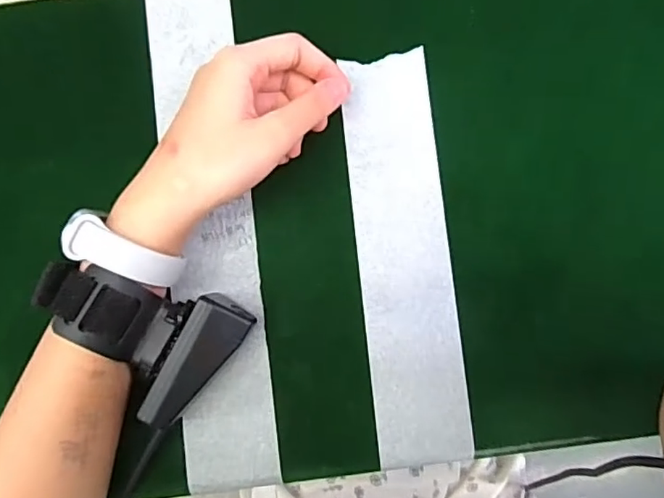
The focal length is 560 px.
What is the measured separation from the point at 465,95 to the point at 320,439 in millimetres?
212

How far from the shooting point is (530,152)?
1.058 feet

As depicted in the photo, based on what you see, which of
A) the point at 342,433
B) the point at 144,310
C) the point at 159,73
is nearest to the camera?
the point at 144,310

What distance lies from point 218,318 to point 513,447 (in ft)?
0.57

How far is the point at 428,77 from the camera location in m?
0.33

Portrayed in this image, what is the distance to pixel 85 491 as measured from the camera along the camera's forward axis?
28.0 centimetres

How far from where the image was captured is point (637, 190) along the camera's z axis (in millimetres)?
319

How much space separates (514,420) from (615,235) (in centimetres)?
11.8

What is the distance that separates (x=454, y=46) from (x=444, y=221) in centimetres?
10.4

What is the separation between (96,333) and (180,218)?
0.215 ft

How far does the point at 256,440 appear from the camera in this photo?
313mm

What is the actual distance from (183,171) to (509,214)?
0.587 ft

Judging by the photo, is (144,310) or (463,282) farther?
(463,282)

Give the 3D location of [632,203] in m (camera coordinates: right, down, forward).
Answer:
(0.170, -0.026, 0.318)

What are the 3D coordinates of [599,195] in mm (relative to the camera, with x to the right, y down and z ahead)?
(152, -30, 319)

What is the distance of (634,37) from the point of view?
32.6 centimetres

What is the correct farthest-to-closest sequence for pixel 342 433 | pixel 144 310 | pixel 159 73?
pixel 159 73, pixel 342 433, pixel 144 310

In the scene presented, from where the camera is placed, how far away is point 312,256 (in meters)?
0.32

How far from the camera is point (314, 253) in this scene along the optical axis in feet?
1.05

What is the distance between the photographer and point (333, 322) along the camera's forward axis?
0.32m

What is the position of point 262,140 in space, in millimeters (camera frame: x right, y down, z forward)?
(-34, -53, 274)
